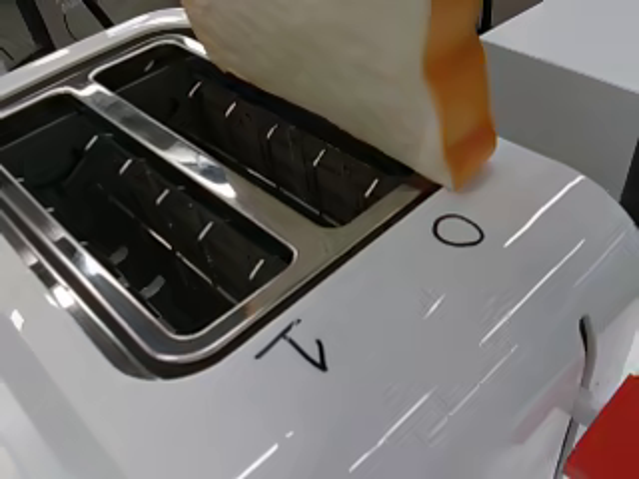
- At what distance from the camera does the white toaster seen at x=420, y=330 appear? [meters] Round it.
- 0.13m.
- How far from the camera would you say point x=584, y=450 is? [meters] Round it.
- 0.15m.
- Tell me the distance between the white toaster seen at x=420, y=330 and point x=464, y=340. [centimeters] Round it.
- 1cm.
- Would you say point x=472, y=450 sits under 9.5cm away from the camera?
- No.
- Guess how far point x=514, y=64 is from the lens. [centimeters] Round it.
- 125cm.
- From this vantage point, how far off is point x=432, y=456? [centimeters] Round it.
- 12cm.
